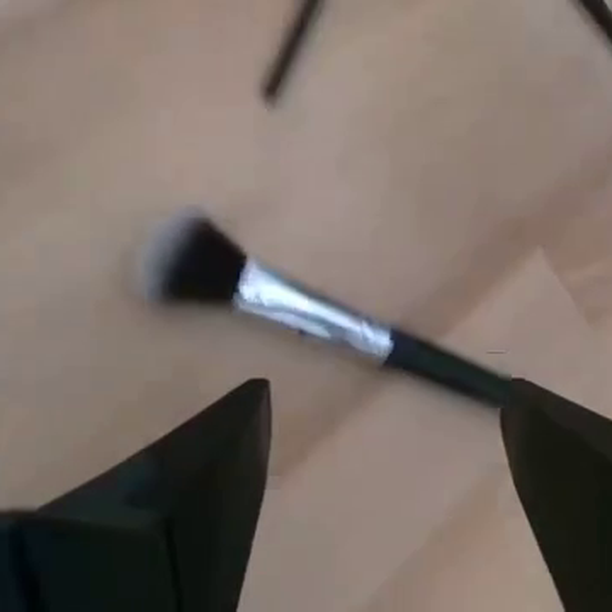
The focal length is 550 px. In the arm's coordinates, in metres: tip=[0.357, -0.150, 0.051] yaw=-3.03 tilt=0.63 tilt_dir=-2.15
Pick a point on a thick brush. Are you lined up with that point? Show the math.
Thick brush: at (300, 315)
Spot straight below the gripper: (297, 397)
Gap right in the picture ~ 0.000 m
Gap up in the picture ~ 0.023 m
Picture right, in the arm's axes = (cos(yaw), sin(yaw)) = (cos(-3.03), sin(-3.03)) = (-0.994, -0.111)
Picture up, in the arm's axes = (-sin(yaw), cos(yaw)) = (0.111, -0.994)
Move = gap right * picture right + gap up * picture up = 0.000 * (-0.994, -0.111) + 0.023 * (0.111, -0.994) = (0.003, -0.023) m
Goal = tip + move = (0.357, -0.150) + (0.003, -0.023) = (0.360, -0.173) m
Length of the move = sqrt(0.003**2 + (-0.023)**2) = 0.023 m
Lined up (within 0.02 m)? 0.023 >= 0.02, so no
